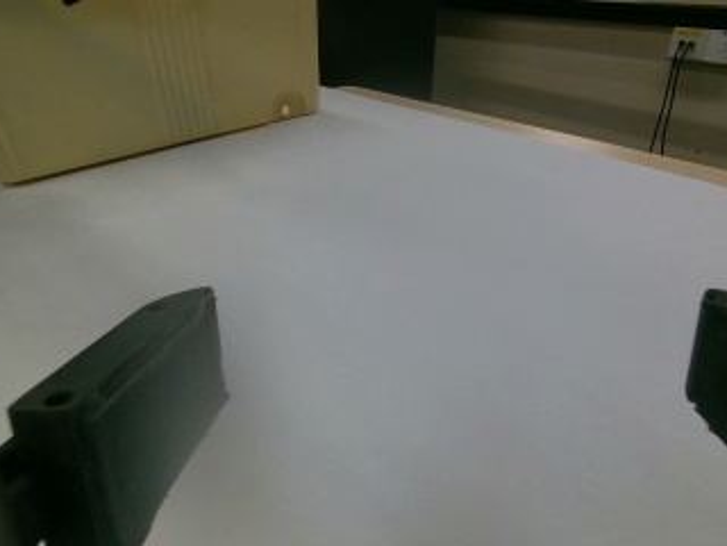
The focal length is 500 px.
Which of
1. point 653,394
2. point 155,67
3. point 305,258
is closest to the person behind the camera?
point 653,394

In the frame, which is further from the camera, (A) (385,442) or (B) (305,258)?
(B) (305,258)

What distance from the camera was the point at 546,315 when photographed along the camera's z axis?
0.25m

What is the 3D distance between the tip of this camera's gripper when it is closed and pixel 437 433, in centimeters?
9.8

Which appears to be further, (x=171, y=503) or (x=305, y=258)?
(x=305, y=258)

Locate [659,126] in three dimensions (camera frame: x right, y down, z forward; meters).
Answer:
(0.874, -0.433, 1.375)

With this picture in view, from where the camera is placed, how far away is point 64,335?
0.26m

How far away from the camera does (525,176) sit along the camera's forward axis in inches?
15.78

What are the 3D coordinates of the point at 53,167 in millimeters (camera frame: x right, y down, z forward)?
(-259, -89, 438)

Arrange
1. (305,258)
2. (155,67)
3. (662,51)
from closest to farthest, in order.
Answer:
(305,258)
(155,67)
(662,51)

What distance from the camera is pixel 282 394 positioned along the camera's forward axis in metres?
0.21

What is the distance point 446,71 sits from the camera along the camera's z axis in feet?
6.08

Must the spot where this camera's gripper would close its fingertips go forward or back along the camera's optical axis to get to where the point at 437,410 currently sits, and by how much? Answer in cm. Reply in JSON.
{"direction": "forward", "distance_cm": 9.0}

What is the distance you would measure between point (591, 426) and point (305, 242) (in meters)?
0.21

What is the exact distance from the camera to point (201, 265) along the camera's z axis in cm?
31.1

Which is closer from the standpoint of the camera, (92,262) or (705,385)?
(705,385)

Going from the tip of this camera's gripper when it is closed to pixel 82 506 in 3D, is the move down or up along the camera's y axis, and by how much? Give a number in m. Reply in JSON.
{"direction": "down", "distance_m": 0.021}

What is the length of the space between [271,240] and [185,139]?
0.23 m

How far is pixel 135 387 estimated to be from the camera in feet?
0.22

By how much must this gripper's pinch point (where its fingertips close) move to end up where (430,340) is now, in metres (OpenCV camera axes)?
(0.014, 0.026, 0.126)

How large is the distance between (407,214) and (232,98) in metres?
0.27

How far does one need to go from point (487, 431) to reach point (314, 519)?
0.236 ft

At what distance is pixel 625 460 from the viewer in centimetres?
17.3

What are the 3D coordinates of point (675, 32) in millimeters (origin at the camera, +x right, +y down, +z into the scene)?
(830, -638, 1232)

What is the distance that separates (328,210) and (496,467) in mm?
234

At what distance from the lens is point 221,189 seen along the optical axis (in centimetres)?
40.7

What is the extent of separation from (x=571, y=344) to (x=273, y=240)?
0.20 m
